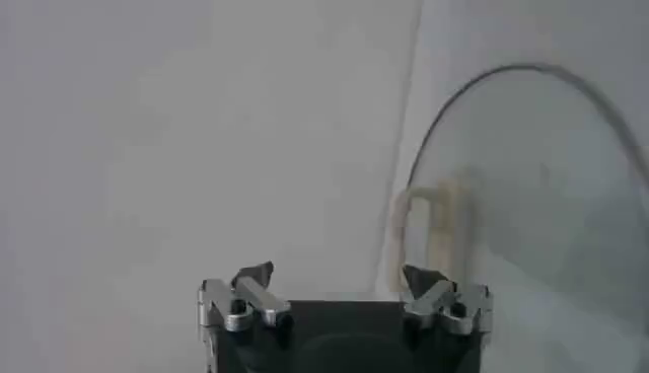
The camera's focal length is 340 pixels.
How far does point (579,151) lie from the point of view of this shot, in inches?
That's 7.4 inches.

How far is point (58,276) from me, looking through this camera, in inches?
It's 18.1 inches away.

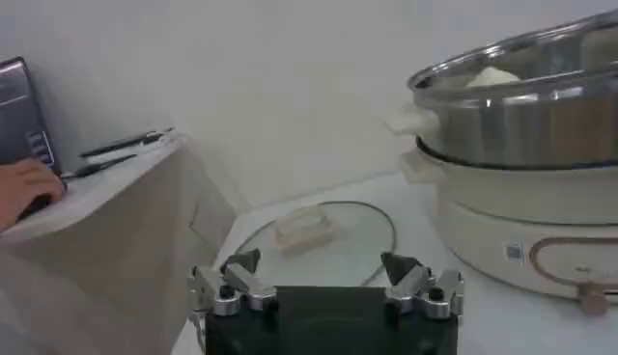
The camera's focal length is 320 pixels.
How far does point (60,95) lie from the point of view of this shot, in inches?
That's 26.4 inches.

How far is point (133,24) from me, looking through this camera, in inches?
It's 24.2 inches away.

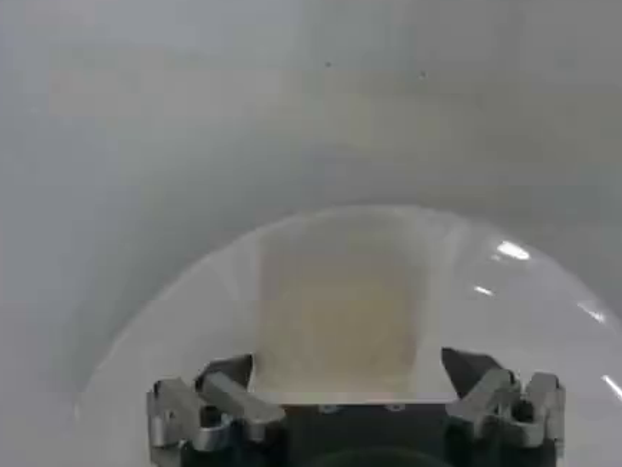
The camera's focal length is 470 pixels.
How far does point (558,227) lie from the point of view of this shot, in inches?
That's 9.8 inches.

How far is point (88,62) from me, looking through this camera, in inches?
It's 9.7 inches away.

